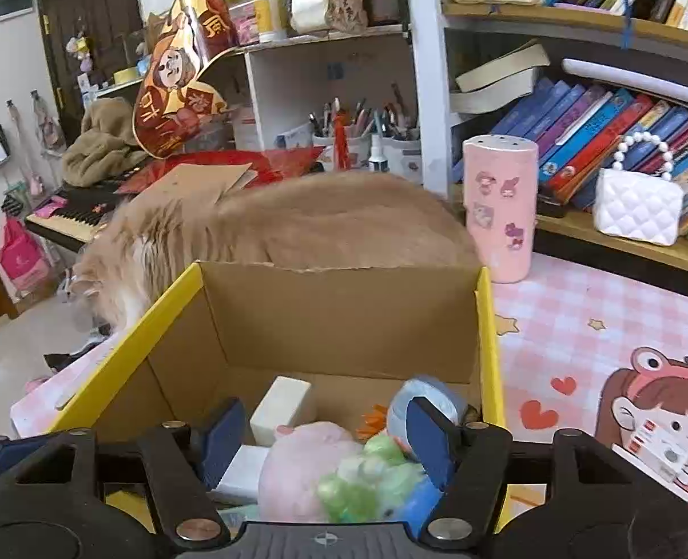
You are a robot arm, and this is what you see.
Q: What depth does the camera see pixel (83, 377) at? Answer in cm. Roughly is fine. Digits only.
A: 39
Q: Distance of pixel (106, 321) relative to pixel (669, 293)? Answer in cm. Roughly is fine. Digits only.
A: 73
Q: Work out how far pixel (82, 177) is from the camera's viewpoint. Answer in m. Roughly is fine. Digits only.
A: 0.96
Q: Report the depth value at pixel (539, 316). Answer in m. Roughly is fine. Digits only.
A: 0.42
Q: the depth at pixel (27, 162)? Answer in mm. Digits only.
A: 1860
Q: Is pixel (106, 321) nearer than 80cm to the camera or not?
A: yes
